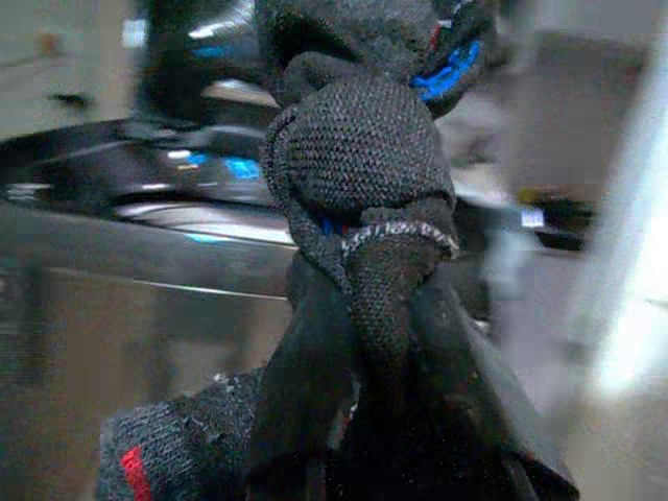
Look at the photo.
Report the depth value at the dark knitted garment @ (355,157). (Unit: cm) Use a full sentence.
The dark knitted garment @ (355,157) appears at a camera distance of 7.5 centimeters.

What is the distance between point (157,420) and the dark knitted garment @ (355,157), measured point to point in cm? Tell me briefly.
Straight-line distance, point (157,420) to the dark knitted garment @ (355,157): 6.7 centimeters.

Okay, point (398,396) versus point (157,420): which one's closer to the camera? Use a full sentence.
In the comparison between point (398,396) and point (157,420), the closer to the camera is point (398,396).

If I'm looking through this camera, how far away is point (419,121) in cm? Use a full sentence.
Relative to the camera, point (419,121) sits at a depth of 8.1 centimeters.

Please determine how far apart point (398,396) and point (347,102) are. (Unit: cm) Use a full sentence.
A string stretched from point (398,396) to point (347,102) would measure 5.2 centimeters.

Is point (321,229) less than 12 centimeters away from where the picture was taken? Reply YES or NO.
YES

